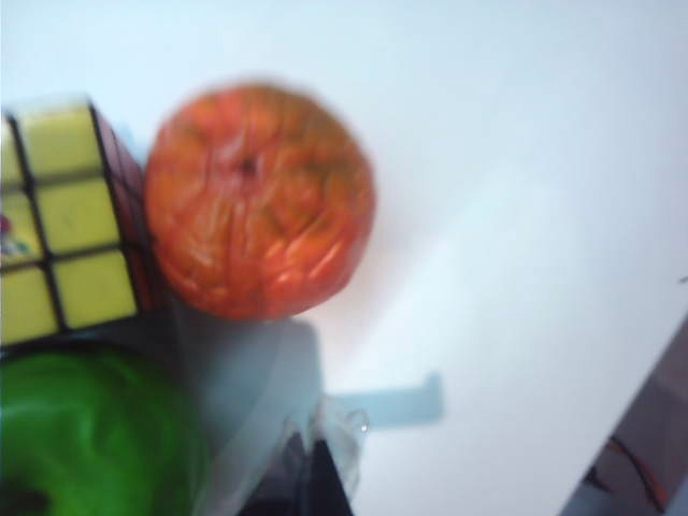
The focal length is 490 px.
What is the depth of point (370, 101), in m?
0.21
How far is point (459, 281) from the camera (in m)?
0.21
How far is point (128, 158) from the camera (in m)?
0.16
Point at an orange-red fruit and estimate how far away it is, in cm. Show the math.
Location: (261, 190)
Endpoints: (260, 85), (260, 317)
Size in pixels = 317 - 85 = 232 px
Physical size: about 6.5 cm
Distance = focal length * physical size / size in pixels = 490 * 6.5 / 232 = 13.7 cm
